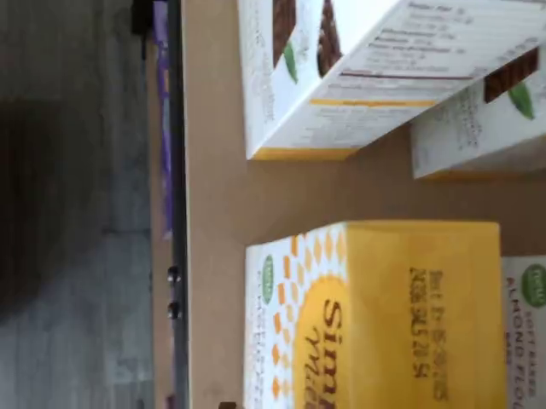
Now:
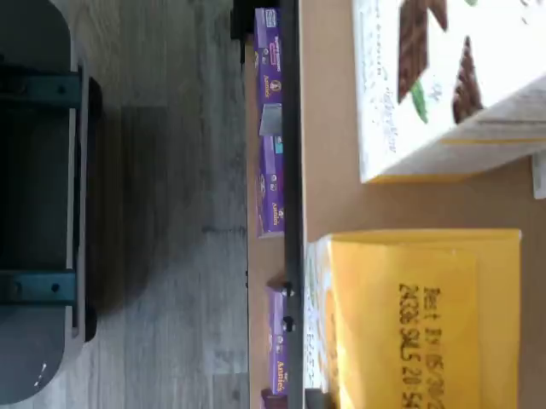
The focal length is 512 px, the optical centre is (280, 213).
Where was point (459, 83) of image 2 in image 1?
[321, 33]
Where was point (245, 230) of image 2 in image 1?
[148, 231]
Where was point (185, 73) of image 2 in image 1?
[82, 67]
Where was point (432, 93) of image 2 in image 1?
[301, 49]
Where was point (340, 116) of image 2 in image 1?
[225, 91]
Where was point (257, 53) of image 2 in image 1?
[156, 46]
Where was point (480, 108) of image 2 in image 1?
[340, 56]
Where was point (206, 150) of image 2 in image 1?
[105, 148]
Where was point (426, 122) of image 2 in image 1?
[296, 82]
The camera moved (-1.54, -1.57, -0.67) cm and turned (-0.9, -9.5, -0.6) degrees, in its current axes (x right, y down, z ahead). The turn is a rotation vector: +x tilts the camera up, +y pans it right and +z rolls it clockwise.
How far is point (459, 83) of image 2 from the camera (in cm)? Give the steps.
Match in image 1: (321, 33)
Lens distortion: small
With the camera's turn undone = (321, 33) rotated by (0.9, 9.5, 0.6) degrees = (411, 20)
Disparity in y = 20 − 83 = -63 px
Pixels from centre = 20 − 213 = -193 px
Depth = (focal length × move down − pixels from centre × move ahead) / disparity = (512 × (-1.57) − (-193) × (-0.67)) / (-63) = (-803.84 − 129.31) / (-63) = -933.15 / (-63) = 14.8 cm
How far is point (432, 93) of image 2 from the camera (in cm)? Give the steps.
Match in image 1: (301, 49)
Lens distortion: small
With the camera's turn undone = (301, 49) rotated by (0.9, 9.5, 0.6) degrees = (390, 37)
Disparity in y = 37 − 93 = -56 px
Pixels from centre = 37 − 213 = -176 px
Depth = (focal length × move down − pixels from centre × move ahead) / disparity = (512 × (-1.57) − (-176) × (-0.67)) / (-56) = (-803.84 − 117.92) / (-56) = -921.76 / (-56) = 16.5 cm
